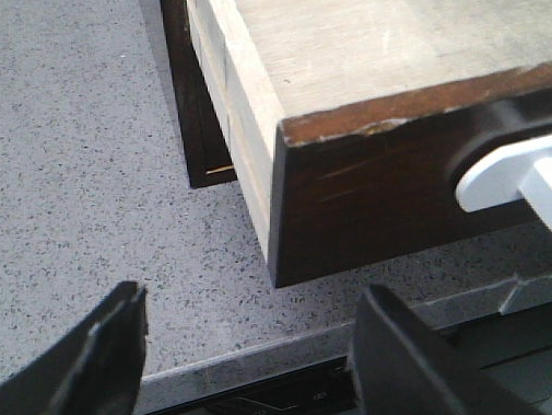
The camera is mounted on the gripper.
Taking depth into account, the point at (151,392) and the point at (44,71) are 11.0 in apart.
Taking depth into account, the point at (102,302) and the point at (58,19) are 18.0 in apart.
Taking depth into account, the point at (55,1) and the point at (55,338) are 13.5 in apart.
